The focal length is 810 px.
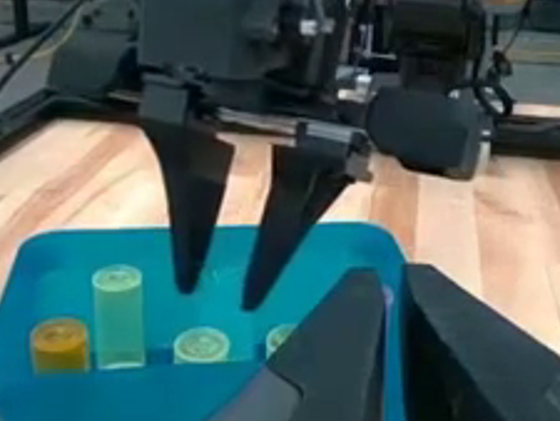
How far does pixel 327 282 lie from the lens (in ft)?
1.422

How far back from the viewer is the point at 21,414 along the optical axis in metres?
0.320

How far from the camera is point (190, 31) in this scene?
287 mm

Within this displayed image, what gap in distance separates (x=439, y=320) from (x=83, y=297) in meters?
0.348

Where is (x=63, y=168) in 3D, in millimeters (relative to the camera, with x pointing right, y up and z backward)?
(-178, 36, -675)

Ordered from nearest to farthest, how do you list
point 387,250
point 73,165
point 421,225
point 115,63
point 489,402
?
1. point 489,402
2. point 115,63
3. point 387,250
4. point 421,225
5. point 73,165

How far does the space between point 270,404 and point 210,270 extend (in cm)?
35.9

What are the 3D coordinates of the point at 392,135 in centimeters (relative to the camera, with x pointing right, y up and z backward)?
(4.4, 2.9, -31.3)

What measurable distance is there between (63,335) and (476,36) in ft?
1.636

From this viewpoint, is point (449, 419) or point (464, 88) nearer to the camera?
point (449, 419)

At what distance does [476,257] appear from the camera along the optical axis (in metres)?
0.549

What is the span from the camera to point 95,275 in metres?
0.379

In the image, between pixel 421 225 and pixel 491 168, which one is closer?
pixel 421 225

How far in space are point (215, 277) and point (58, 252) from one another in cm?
8.0

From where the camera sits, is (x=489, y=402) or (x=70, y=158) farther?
(x=70, y=158)

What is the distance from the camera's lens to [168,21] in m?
0.290

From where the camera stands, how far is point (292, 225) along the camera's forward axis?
13.10 inches

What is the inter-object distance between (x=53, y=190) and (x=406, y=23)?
324 mm

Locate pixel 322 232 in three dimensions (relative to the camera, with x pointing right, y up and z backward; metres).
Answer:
(0.023, -0.011, -0.427)

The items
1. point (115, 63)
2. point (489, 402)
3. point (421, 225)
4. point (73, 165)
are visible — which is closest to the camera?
point (489, 402)

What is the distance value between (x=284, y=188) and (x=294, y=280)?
0.113 metres

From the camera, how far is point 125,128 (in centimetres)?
77.3

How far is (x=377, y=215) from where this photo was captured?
605 mm
